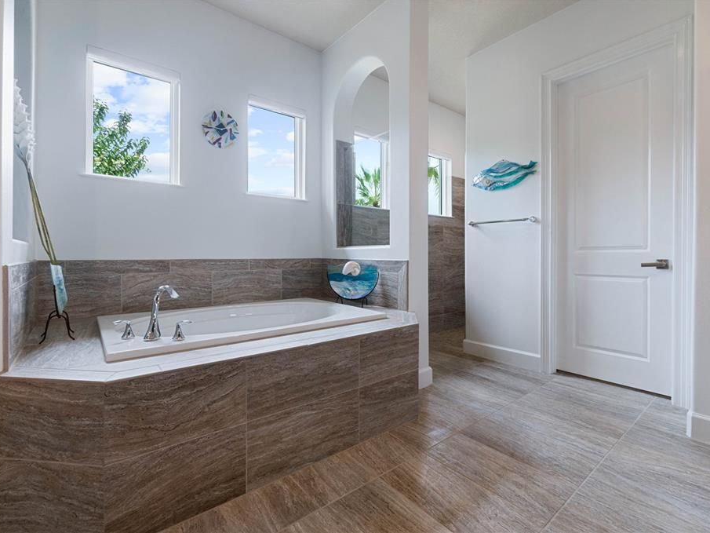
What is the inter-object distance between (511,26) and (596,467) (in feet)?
10.0

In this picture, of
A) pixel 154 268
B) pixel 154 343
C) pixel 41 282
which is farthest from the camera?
pixel 154 268

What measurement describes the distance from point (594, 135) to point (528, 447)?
2.19 m

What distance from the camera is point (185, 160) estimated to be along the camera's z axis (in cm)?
247

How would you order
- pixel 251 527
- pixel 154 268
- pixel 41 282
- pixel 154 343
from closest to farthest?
1. pixel 251 527
2. pixel 154 343
3. pixel 41 282
4. pixel 154 268

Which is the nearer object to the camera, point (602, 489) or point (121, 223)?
point (602, 489)

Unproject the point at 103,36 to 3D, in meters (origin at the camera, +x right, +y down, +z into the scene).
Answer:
(-1.55, -1.42, 2.18)

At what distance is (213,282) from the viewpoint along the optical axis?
2581 mm

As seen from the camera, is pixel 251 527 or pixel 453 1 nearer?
pixel 251 527

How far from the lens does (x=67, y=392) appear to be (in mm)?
1074

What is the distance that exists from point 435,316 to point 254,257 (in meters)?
2.24

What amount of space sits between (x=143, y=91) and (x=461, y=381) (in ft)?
9.79

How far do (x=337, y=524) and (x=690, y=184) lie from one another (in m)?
2.57

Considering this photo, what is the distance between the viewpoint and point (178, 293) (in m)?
2.45

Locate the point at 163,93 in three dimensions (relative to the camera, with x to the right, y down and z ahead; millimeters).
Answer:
(-1331, -1210, 2456)

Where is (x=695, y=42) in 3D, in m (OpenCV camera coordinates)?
(1.65, -1.08, 1.62)

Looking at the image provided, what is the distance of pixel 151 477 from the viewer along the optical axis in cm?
115

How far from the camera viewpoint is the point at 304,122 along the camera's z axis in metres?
3.08

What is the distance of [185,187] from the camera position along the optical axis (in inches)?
97.3

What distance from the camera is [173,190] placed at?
243cm

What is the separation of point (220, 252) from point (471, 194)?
2.20 metres

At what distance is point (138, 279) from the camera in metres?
2.31
